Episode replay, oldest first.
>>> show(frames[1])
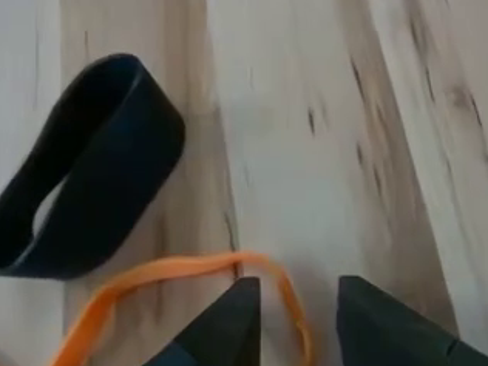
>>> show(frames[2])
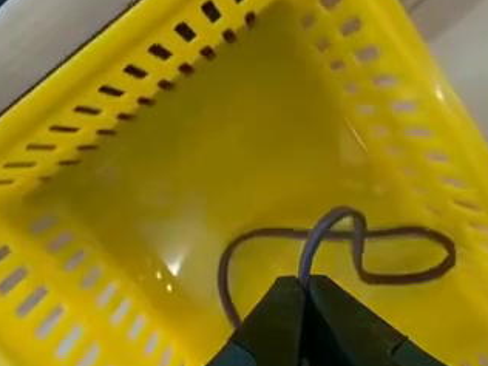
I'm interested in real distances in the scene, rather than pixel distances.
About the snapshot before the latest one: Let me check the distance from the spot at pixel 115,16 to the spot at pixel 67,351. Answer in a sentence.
Between the spot at pixel 115,16 and the spot at pixel 67,351, the distance is 9.4 cm.
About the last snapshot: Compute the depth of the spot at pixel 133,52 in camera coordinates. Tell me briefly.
The depth of the spot at pixel 133,52 is 10.3 cm.
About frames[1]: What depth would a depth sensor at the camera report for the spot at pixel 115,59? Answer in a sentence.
Measured from the camera, the spot at pixel 115,59 is 11.7 cm away.
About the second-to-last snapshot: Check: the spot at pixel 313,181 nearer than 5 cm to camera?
no
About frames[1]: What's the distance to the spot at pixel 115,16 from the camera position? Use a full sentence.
The camera's distance to the spot at pixel 115,16 comes out to 14.9 cm.
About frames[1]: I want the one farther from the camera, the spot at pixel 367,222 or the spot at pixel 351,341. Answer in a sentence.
Of the spot at pixel 367,222 and the spot at pixel 351,341, the more remote from the camera is the spot at pixel 367,222.
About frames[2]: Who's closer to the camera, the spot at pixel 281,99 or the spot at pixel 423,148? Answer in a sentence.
Measured from the camera, the closer of the spot at pixel 281,99 and the spot at pixel 423,148 is the spot at pixel 423,148.
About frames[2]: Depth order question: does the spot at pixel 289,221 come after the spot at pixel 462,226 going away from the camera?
yes
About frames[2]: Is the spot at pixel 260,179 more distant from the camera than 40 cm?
no
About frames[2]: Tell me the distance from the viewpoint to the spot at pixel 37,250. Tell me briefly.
The depth of the spot at pixel 37,250 is 13.9 cm.
